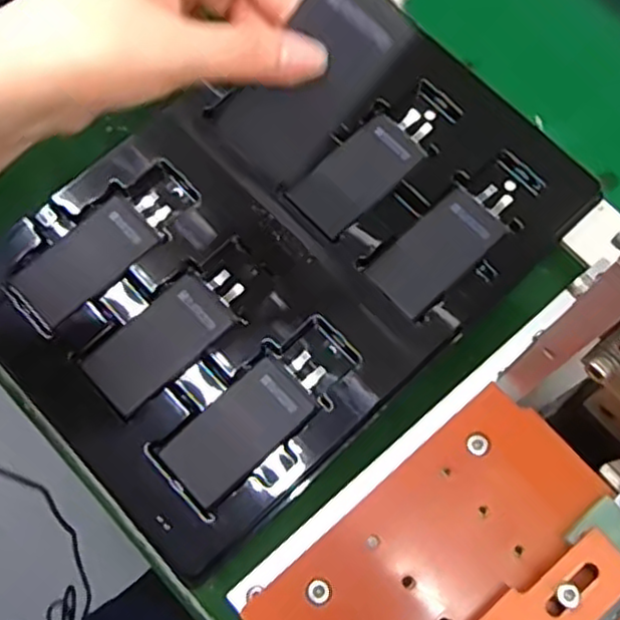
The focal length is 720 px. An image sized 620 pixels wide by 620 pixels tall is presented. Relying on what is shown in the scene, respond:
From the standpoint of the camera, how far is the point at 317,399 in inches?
15.91

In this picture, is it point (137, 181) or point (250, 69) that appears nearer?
point (250, 69)

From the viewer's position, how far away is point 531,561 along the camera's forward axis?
271 millimetres

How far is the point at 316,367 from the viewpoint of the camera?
41.3cm

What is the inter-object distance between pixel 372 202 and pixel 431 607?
250mm

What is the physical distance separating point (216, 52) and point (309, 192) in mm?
174

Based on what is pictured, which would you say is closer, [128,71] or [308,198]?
[128,71]

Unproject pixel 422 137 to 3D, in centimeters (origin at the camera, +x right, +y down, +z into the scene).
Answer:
(7.2, -11.0, 46.1)

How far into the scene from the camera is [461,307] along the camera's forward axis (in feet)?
1.37

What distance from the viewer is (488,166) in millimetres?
449

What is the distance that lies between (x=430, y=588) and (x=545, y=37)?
1.871 ft

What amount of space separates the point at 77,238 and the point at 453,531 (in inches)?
11.23

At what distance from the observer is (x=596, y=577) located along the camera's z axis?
256 millimetres

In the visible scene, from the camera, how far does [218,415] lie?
1.314 feet

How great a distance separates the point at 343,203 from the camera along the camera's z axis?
0.44 metres

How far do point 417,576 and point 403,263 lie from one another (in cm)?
20.3

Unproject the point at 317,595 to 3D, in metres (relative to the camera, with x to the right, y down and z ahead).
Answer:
(0.003, 0.109, 0.270)

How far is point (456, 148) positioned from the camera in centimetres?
45.2

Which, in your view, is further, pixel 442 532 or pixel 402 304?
pixel 402 304

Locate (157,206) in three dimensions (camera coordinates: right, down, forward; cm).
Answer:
(-9.4, -6.4, 45.0)
